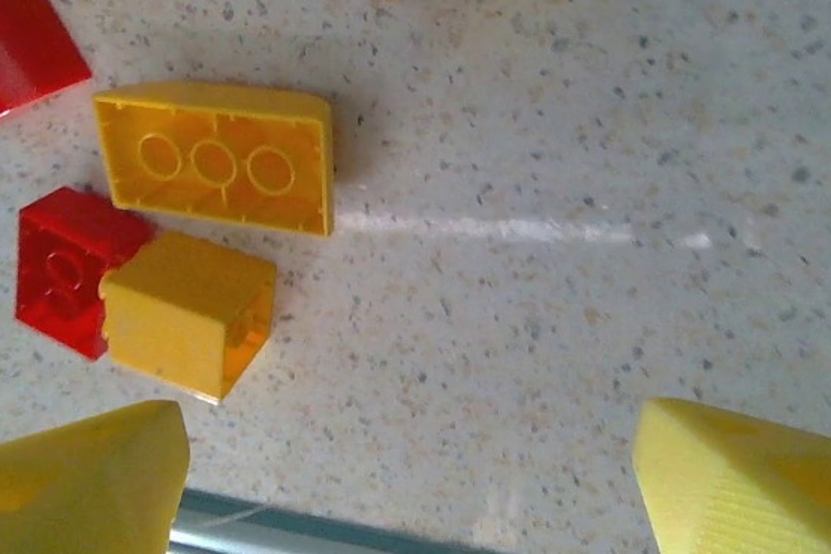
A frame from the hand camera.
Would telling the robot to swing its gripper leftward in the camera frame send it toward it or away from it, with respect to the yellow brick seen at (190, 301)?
Toward it

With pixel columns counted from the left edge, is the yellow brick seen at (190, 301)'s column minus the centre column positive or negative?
Negative

